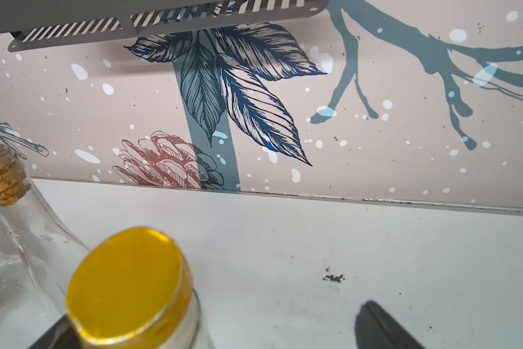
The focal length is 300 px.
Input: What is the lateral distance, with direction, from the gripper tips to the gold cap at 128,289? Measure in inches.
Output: Left 0.9 in
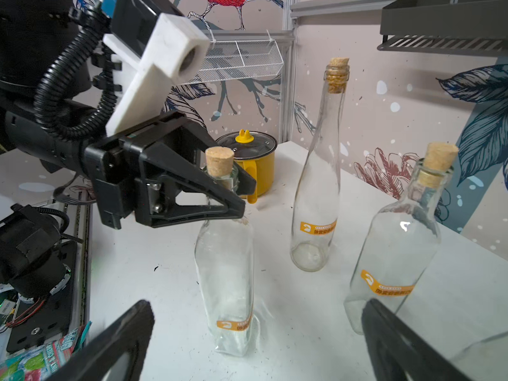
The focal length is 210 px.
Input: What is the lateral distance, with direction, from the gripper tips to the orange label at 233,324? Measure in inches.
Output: Left 1.2 in
